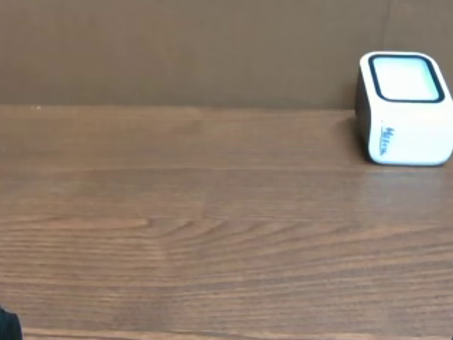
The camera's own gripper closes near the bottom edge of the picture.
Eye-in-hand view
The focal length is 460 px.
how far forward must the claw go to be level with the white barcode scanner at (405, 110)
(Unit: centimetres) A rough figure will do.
The white barcode scanner at (405, 110) is 38 centimetres ahead.
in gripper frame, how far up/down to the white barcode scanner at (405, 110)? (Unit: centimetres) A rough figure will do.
In the gripper's own frame, the vertical correction needed to align with the white barcode scanner at (405, 110) is 8 centimetres down.
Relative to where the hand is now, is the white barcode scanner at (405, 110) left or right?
That's right.
